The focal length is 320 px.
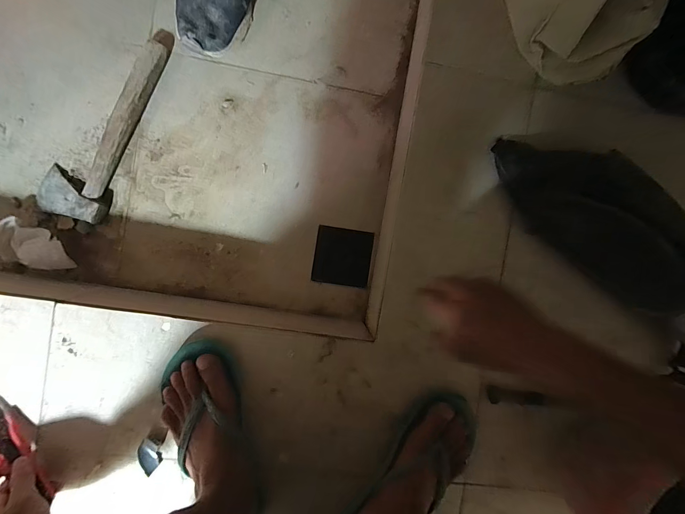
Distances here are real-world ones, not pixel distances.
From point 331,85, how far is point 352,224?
0.24 metres

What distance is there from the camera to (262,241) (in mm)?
562

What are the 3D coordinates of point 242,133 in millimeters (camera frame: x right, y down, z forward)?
(-172, -213, 552)

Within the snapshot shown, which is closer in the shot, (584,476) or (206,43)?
(584,476)

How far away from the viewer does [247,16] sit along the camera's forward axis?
53.4 cm

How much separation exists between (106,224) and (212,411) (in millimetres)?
367

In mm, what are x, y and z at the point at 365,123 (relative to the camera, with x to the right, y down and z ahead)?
(41, -236, 567)

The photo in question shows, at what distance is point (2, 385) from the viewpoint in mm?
420

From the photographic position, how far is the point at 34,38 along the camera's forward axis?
0.52m

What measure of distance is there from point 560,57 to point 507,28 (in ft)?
0.28

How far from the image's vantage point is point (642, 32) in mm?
391

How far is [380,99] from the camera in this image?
567 mm

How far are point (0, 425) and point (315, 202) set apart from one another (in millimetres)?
524

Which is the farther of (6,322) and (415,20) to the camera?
(415,20)

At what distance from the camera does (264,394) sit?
449 millimetres

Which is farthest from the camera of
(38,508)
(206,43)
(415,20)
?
(415,20)

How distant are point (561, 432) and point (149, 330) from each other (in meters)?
0.59

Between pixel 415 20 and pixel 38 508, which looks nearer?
pixel 38 508

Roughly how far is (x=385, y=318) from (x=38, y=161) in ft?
2.01

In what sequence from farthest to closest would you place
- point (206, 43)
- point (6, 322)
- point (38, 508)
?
1. point (206, 43)
2. point (6, 322)
3. point (38, 508)

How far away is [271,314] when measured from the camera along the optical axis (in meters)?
0.57

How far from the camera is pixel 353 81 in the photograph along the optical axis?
564mm

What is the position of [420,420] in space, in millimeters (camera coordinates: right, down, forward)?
(113, 238, 465)
